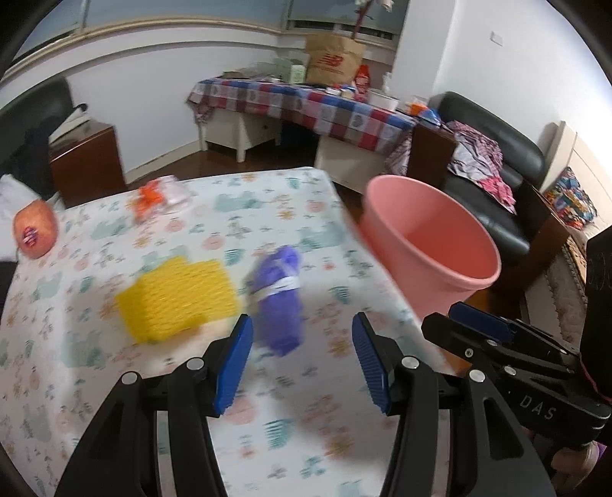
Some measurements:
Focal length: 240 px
The depth at the spot at column 311, row 172 is 13.8in.
From the viewpoint of this photo, the spot at column 445, row 337 is 4.7in away.
Relative to the camera, the spot at column 186, row 246 sits at a depth of 9.1in.
Looking through the camera, the spot at column 267, row 80 is about 41.6in away.
The spot at column 325, row 462 sits 4.6in from the camera.
The z-distance from the camera to the spot at column 133, row 184 is 42.4in.
The straight-line distance between the spot at column 445, row 337 and the spot at column 311, row 172 is 12.0in.
The distance of the spot at column 325, row 462 from the spot at column 133, row 184 is about 59.9in.
